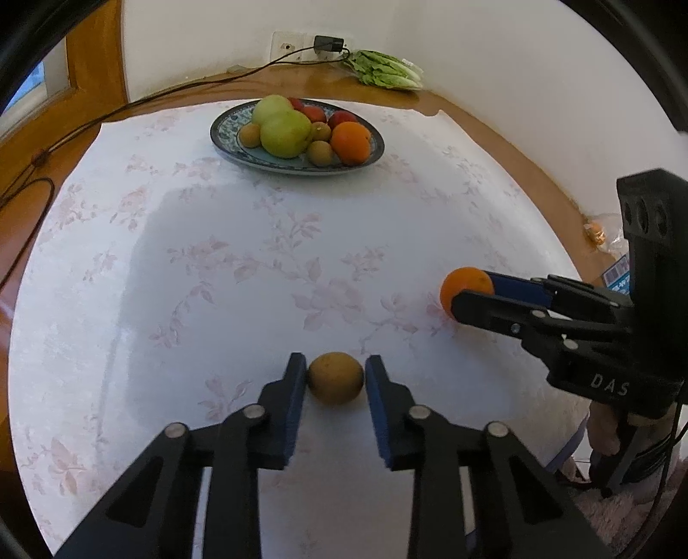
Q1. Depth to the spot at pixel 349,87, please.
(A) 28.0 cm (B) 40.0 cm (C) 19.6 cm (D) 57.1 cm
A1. B

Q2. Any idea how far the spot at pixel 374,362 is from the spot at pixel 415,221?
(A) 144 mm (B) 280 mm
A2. A

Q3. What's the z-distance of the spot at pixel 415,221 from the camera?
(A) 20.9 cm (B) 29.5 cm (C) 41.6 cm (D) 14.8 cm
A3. A

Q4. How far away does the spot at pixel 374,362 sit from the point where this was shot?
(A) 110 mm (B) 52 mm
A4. A

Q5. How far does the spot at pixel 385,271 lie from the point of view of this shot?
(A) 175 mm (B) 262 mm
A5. A

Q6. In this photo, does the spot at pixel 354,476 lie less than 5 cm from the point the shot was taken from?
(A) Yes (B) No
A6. B

